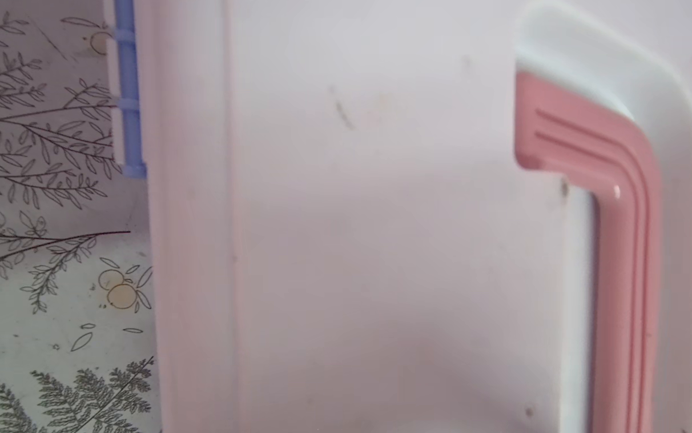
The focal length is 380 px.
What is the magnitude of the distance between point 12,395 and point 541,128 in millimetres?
203

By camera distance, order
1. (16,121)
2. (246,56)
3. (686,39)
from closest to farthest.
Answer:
(246,56), (686,39), (16,121)

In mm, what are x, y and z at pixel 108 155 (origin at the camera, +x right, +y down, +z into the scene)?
(-95, -22, 169)

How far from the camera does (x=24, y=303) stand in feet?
0.52

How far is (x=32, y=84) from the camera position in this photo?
0.534 ft

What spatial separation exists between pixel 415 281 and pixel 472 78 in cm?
3.6

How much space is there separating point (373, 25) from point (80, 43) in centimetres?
15.2

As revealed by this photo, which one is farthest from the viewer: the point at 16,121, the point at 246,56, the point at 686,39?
the point at 16,121

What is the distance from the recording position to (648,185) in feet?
0.29

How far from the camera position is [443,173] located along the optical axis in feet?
0.23

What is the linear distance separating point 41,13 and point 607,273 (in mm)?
211

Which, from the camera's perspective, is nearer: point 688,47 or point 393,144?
point 393,144

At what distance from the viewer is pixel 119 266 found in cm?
16.7

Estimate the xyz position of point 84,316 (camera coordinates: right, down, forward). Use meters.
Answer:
(-0.105, 0.039, 0.163)

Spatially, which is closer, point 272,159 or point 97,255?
point 272,159

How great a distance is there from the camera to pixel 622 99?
9.3 cm

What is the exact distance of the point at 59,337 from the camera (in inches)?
6.29

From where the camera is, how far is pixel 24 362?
0.512ft

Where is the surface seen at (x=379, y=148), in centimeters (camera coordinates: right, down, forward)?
(0.6, -1.0, 6.5)

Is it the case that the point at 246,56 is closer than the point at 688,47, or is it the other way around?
the point at 246,56

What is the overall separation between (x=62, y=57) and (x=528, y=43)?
0.17 meters

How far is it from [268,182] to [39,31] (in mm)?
157

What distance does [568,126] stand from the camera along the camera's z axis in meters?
0.08
